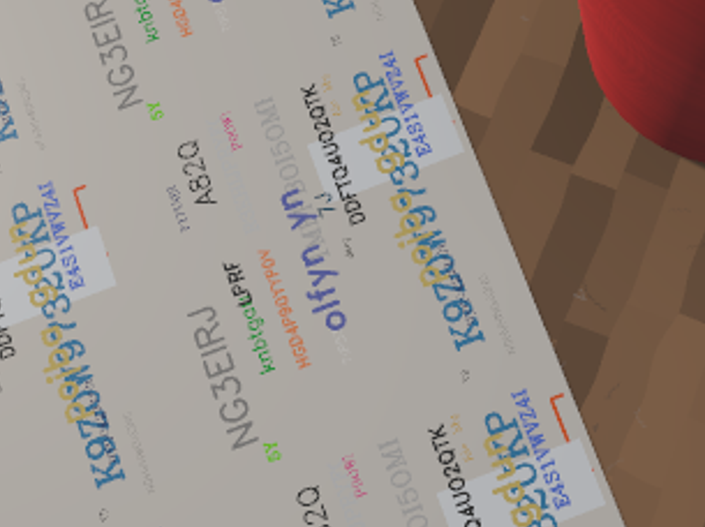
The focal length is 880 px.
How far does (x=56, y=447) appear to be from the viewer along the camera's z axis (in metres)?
0.19

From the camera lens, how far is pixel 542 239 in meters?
0.18

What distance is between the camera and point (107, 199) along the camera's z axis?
0.649ft

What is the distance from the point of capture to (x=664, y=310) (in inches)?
6.76

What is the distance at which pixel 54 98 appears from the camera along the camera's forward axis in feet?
0.68

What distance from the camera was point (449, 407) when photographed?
0.571ft

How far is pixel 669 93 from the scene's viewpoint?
14.7 centimetres

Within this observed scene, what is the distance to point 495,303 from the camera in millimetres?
178

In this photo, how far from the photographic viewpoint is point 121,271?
19.3 cm
